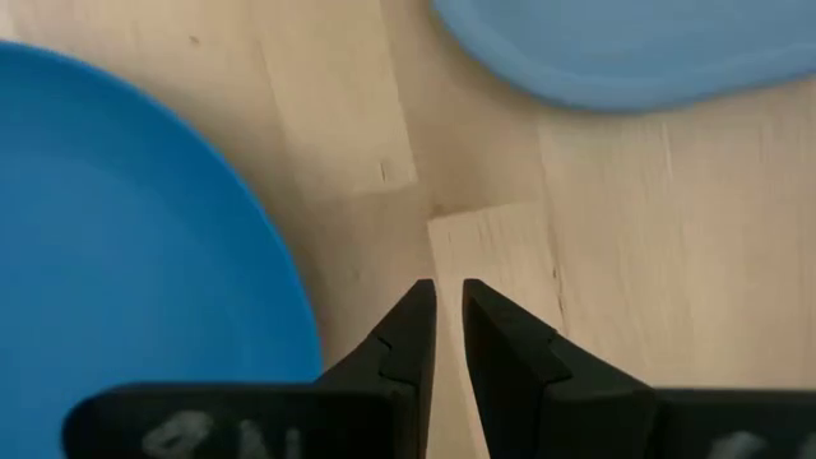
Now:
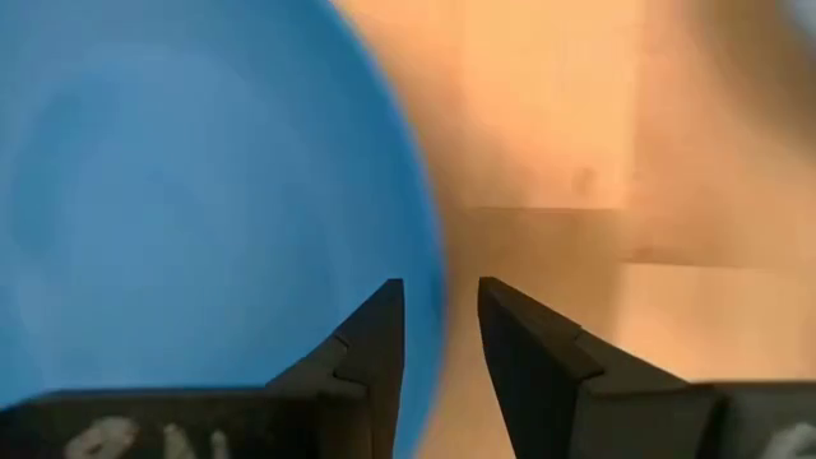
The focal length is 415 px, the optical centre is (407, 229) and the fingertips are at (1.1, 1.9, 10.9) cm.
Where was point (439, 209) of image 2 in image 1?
[277, 226]
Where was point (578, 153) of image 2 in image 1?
[374, 148]
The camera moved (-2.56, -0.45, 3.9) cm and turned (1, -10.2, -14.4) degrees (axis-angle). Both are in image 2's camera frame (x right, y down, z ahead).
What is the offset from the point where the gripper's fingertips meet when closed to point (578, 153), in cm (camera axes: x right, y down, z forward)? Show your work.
Match in image 1: (374, 148)
Lens distortion: small
Without the rotation = (374, 148) rotated by (-1, 10.2, 14.4) degrees = (468, 159)
Parallax in x = 468 - 578 = -110 px
Pixels from centre = 468 - 407 = 61 px
Depth = (focal length * move right - pixels from centre * move ahead) / parallax = (415 * (-2.56) - 61 * 3.9) / (-110) = (-1062.4 - 237.9) / (-110) = -1300.3 / (-110) = 11.8 cm
Right of the camera = (x - centre x) * depth / focal length = (578 - 407) * 11.8 / 415 = 4.9 cm
Down from the camera = (y - centre y) * depth / focal length = (153 - 229) * 11.8 / 415 = -2.2 cm
From the fingertips = (right, down, depth) - fingertips = (4.9, -2.2, 11.8) - (1.1, 1.9, 10.9) = (3.8, -4.1, 0.9) cm
Between the fingers? no
